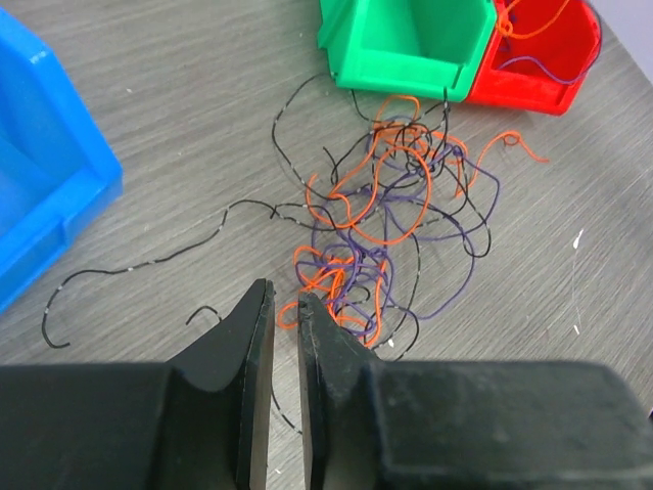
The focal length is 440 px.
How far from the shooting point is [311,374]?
0.08 meters

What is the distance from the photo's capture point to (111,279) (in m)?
0.25

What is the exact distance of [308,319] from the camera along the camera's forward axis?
0.362 feet

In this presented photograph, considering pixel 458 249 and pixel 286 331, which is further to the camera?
pixel 458 249

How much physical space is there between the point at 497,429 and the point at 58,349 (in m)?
0.26

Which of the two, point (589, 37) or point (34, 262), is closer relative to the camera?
point (34, 262)

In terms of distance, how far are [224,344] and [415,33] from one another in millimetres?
413

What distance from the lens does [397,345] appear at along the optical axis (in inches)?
12.56

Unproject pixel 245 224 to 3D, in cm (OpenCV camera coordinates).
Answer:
(-5.6, -1.4, 30.0)

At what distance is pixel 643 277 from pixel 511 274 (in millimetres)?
168

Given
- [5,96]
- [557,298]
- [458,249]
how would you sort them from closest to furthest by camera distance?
[5,96]
[458,249]
[557,298]

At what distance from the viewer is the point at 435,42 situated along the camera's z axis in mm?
400

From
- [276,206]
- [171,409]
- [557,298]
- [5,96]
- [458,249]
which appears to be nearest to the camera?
[171,409]

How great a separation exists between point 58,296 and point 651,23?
2.376 ft

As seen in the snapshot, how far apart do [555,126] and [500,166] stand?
0.10 meters

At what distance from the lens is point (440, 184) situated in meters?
0.38

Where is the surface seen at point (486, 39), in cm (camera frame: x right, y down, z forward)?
(12.6, -16.3, 35.8)

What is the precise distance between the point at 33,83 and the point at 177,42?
0.17m

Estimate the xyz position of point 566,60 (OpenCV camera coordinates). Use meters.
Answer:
(0.221, -0.170, 0.423)

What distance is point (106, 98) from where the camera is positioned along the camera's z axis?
0.29 metres

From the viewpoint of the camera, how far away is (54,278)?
9.51 inches

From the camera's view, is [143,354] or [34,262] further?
[143,354]

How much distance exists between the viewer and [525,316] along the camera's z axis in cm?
37.6
